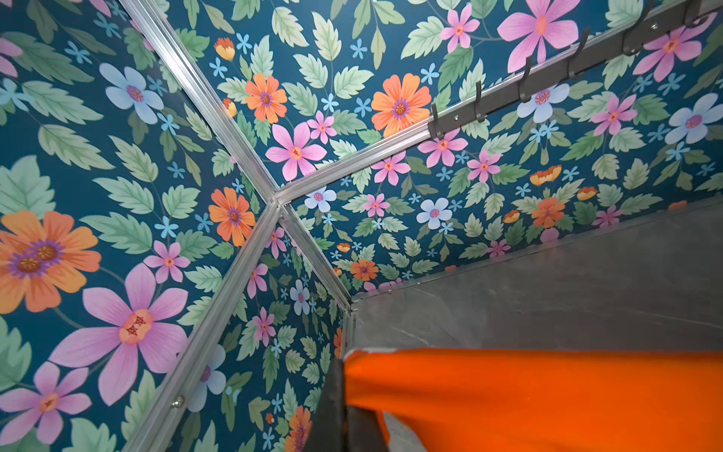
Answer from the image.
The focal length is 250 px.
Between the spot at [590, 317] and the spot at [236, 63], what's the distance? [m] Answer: Roughly 0.831 metres.
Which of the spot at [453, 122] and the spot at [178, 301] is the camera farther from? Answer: The spot at [453, 122].
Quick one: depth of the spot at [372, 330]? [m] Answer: Roughly 0.703 metres.
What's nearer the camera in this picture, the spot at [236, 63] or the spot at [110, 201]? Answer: The spot at [110, 201].
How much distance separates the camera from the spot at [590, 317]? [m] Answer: Roughly 0.493 metres.
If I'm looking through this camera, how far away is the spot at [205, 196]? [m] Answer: Roughly 0.476 metres.
